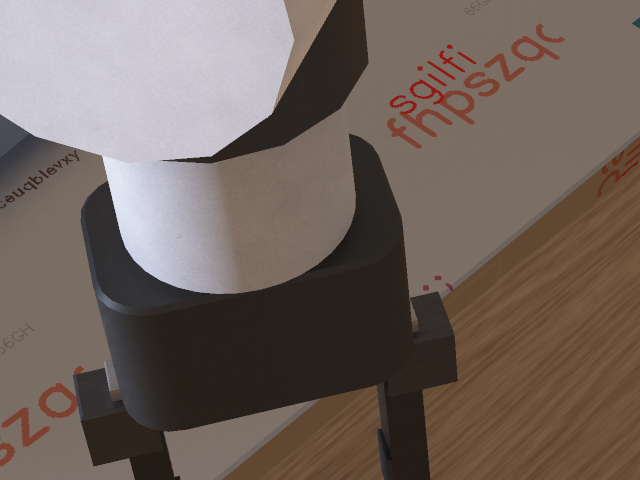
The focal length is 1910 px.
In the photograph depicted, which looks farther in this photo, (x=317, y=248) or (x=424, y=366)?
(x=424, y=366)

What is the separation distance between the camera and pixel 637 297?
2.094 metres

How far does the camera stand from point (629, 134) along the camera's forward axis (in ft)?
3.625

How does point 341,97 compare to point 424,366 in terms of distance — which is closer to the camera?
point 341,97

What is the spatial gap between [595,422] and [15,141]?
1.032 m

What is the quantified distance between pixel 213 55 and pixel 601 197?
5.940 feet

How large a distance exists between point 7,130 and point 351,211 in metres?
0.581

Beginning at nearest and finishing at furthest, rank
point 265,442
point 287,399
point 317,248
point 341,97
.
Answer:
point 341,97, point 317,248, point 287,399, point 265,442

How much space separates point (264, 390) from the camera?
54.9cm

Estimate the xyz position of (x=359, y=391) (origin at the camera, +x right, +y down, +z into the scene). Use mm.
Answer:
(21, 80, 1009)

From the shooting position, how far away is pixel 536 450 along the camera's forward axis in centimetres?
195.7

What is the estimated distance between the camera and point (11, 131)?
1081mm

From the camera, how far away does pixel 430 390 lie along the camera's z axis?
6.579 ft

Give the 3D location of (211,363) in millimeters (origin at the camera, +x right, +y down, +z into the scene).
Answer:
(-30, 35, 536)

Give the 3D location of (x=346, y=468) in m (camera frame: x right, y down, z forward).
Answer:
(0.027, 0.231, 1.938)

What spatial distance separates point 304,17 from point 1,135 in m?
0.692

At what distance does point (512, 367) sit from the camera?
2027 millimetres

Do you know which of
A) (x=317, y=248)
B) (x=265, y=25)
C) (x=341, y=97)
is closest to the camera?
(x=265, y=25)

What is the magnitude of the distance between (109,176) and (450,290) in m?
0.532

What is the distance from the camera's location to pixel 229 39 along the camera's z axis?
1.344 feet

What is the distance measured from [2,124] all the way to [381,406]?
0.511 metres

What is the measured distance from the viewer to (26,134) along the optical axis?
3.595ft
